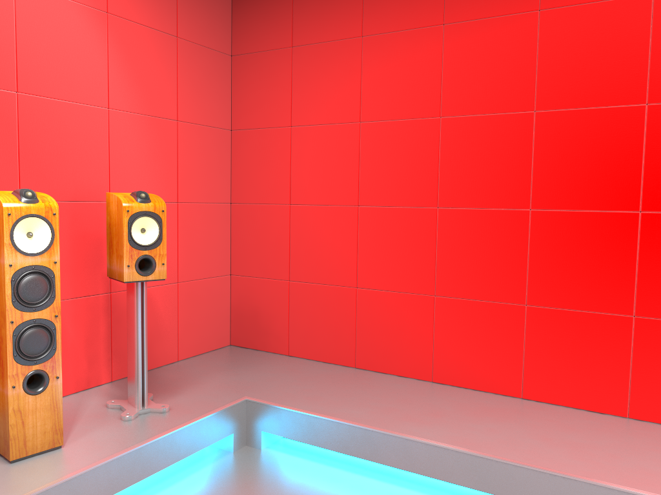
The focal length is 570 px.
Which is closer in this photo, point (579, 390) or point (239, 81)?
point (579, 390)

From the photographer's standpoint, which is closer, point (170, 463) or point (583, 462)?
point (583, 462)

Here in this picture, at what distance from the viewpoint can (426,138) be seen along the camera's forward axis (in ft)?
10.5

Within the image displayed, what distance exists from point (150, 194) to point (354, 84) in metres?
1.40

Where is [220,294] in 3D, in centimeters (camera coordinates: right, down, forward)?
(-75, 32, 392)

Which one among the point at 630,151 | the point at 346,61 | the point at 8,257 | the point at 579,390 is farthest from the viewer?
the point at 346,61

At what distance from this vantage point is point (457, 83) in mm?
3103

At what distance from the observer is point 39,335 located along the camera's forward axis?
7.30 ft

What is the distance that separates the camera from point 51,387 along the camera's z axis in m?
2.28

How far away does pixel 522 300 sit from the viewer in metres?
3.00

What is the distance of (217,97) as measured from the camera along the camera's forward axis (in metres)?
3.79

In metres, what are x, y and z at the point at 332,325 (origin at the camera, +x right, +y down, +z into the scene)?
(0.01, 0.49, 3.60)

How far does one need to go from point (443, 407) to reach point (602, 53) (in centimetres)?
189

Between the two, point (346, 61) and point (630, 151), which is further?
point (346, 61)

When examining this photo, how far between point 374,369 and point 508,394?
31.3 inches

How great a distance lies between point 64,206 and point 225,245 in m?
1.24

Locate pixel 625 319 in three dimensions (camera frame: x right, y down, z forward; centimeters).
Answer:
(142, 35, 275)

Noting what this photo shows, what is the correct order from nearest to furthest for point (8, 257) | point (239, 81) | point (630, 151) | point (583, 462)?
1. point (8, 257)
2. point (583, 462)
3. point (630, 151)
4. point (239, 81)

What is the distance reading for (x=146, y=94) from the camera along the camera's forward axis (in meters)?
3.28

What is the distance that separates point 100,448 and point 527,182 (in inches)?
92.6

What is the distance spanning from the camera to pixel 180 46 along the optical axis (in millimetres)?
3483

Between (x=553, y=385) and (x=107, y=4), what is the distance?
307cm

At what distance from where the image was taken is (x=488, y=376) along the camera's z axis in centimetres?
311
